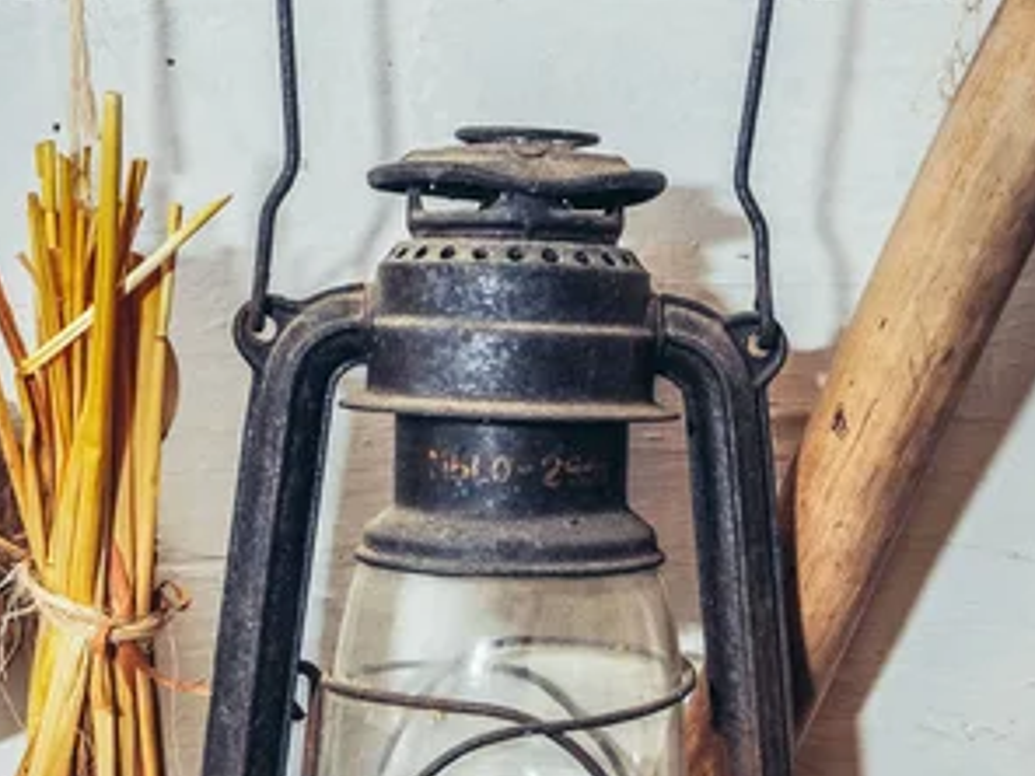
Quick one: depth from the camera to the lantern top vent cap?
63.4cm
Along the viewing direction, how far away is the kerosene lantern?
64.7cm
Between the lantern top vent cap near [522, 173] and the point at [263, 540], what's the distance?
10.1cm
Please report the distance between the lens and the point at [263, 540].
65.5cm
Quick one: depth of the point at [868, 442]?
68.2cm
